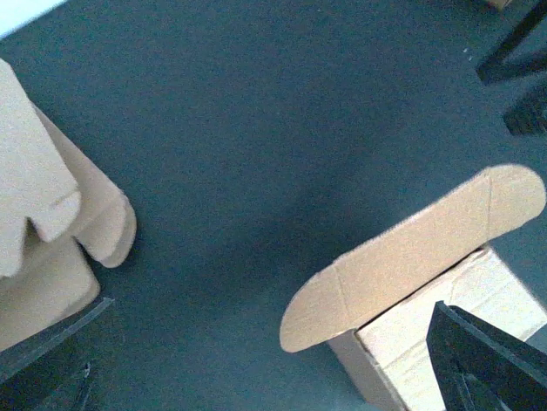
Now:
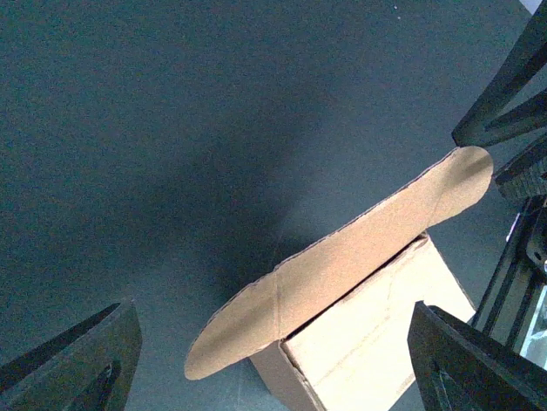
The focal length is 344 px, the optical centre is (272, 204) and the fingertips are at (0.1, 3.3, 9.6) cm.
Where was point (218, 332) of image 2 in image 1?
[298, 312]
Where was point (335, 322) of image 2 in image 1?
[400, 318]
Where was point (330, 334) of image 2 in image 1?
[396, 327]
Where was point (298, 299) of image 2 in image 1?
[360, 292]
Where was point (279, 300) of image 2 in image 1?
[342, 290]
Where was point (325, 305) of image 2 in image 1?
[390, 303]
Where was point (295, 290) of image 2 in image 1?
[355, 283]
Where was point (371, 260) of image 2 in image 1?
[425, 265]
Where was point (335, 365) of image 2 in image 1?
[402, 353]
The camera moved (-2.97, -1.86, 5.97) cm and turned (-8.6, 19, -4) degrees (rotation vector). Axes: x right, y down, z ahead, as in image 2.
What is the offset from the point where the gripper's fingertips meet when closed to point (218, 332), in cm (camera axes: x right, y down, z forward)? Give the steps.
Match in image 1: (298, 312)
Lens distortion: small
With the camera's turn undone = (298, 312) rotated by (8.6, -19, 4) degrees = (177, 257)
Parallax in y = 257 - 332 = -75 px
Pixels from centre = 257 - 204 = 53 px
Depth = (focal length * move down - pixels from centre * move ahead) / parallax = (344 * (-1.86) - 53 * 5.97) / (-75) = (-639.84 - 316.41) / (-75) = -956.25 / (-75) = 12.8 cm
Right of the camera = (x - centre x) * depth / focal length = (218 - 272) * 12.8 / 344 = -2.0 cm
Down from the camera = (y - centre y) * depth / focal length = (332 - 204) * 12.8 / 344 = 4.8 cm
Offset = (right, down, depth) - fingertips = (-2.0, 4.8, 12.8) - (0.1, 3.3, 9.6) = (-2.1, 1.5, 3.2) cm
Would closing now pinch that exact spot? no
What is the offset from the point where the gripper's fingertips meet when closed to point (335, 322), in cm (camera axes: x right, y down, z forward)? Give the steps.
Match in image 1: (400, 318)
Lens distortion: small
With the camera's turn undone = (400, 318) rotated by (8.6, -19, 4) degrees = (272, 262)
Parallax in x = 272 - 335 = -63 px
Pixels from centre = 272 - 272 = 0 px
Depth = (focal length * move right - pixels from centre * move ahead) / parallax = (344 * (-2.97) - 0 * 5.97) / (-63) = (-1021.68 - 0) / (-63) = -1021.68 / (-63) = 16.2 cm
Right of the camera = (x - centre x) * depth / focal length = (335 - 272) * 16.2 / 344 = 3.0 cm
Down from the camera = (y - centre y) * depth / focal length = (322 - 204) * 16.2 / 344 = 5.6 cm
Offset = (right, down, depth) - fingertips = (3.0, 5.6, 16.2) - (0.1, 3.3, 9.6) = (2.9, 2.3, 6.6) cm
Would closing now pinch that exact spot? no
